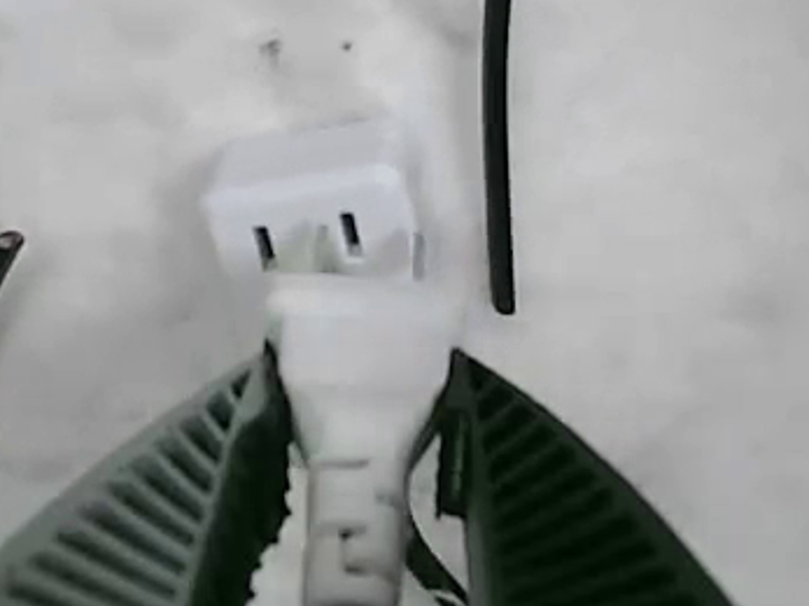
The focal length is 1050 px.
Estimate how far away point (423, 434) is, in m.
0.121
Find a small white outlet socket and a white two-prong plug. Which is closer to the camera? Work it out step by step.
Small white outlet socket: at (311, 206), depth ≈ 16.0 cm
White two-prong plug: at (346, 341), depth ≈ 12.5 cm
Compare the depths: 12.5 < 16.0
Answer: white two-prong plug
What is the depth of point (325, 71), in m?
0.167
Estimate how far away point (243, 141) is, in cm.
17.0
